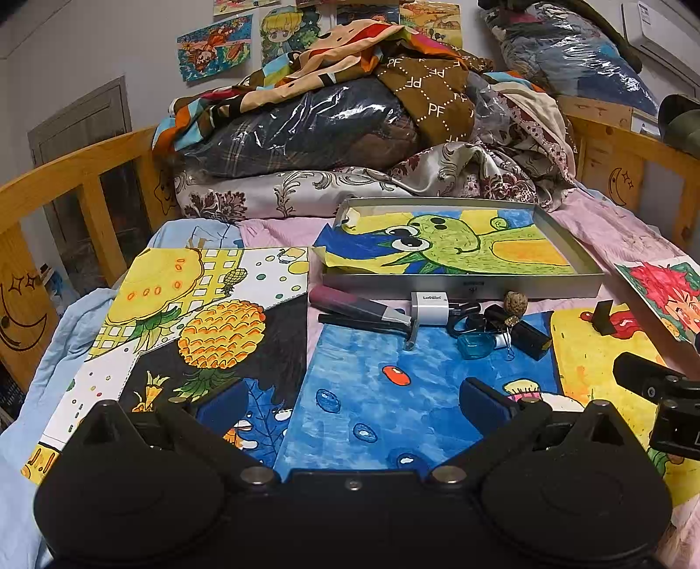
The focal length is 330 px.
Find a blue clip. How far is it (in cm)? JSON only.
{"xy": [509, 352], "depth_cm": 29.2}
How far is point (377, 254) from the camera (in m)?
0.455
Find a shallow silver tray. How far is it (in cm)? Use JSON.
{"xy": [463, 285], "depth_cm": 35.4}
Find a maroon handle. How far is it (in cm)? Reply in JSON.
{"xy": [350, 309], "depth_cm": 34.0}
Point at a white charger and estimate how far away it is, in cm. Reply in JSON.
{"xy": [431, 306], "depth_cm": 33.4}
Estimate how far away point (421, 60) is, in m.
0.558
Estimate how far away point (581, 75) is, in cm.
67.3
